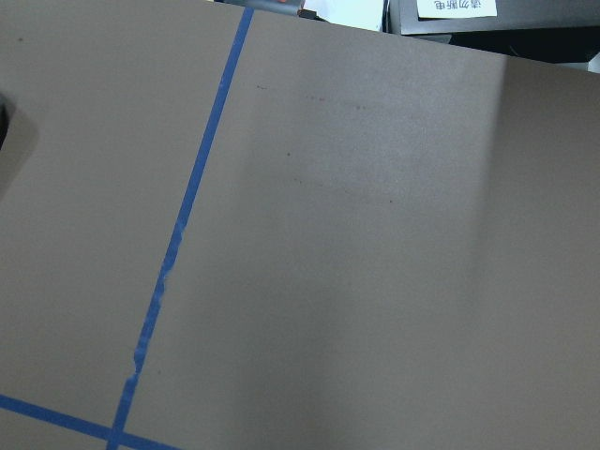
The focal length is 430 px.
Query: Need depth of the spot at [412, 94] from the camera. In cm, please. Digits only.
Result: 39.5
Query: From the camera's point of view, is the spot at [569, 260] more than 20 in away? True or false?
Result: False
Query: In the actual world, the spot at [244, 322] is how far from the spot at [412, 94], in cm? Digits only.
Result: 25.2
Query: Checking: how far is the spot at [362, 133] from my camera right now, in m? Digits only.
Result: 0.390
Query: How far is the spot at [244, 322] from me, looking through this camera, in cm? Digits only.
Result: 36.3
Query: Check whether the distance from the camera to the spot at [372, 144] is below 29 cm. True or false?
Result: False
